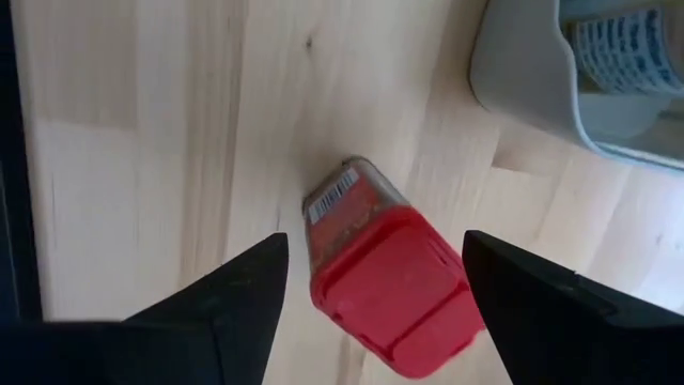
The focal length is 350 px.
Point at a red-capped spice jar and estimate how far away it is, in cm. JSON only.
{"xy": [386, 280], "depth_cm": 11.7}
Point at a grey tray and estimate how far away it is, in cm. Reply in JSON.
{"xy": [534, 79], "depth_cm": 12.4}
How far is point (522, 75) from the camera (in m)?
0.13
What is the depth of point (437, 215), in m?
0.20
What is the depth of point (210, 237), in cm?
18.8
